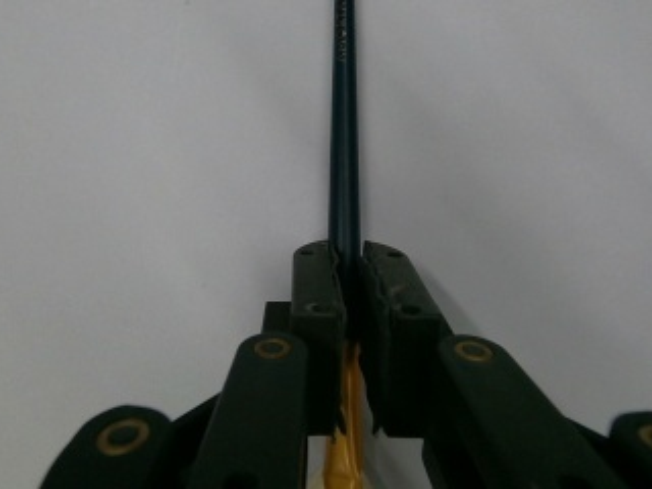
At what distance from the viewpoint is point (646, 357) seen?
112mm

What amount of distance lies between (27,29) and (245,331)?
10.9 cm

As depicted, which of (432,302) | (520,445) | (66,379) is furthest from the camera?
(66,379)

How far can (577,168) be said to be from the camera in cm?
12.1

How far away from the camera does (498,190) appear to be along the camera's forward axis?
0.390 feet

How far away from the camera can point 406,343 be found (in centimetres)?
7.2

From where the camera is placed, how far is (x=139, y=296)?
112 mm

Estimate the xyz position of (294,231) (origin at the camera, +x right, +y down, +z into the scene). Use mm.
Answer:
(-8, -3, 115)

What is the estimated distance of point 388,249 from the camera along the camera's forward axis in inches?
3.91

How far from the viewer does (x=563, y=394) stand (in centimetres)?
11.0

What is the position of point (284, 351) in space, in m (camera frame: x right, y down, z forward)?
(-0.006, 0.016, 0.068)

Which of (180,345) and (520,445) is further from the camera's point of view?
(180,345)

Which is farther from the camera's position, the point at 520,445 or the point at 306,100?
the point at 306,100

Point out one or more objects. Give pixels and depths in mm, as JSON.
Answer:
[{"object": "dark handle", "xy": [343, 123], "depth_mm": 119}]

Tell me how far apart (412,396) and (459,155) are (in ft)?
0.233

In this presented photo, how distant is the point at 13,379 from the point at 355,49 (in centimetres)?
12.6

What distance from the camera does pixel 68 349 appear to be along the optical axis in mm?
109

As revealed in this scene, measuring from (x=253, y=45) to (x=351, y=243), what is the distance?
0.067 meters
